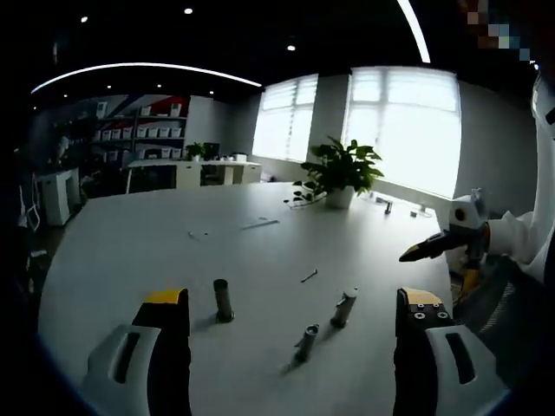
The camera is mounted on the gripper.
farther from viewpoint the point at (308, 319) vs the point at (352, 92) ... the point at (352, 92)
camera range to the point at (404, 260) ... 0.29 m
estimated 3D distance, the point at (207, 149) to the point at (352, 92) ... 2.92 m
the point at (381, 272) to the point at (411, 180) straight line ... 2.18 m
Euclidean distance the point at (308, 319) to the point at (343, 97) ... 3.07 m
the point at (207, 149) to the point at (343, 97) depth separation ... 0.92 m
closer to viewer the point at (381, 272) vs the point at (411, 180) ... the point at (381, 272)
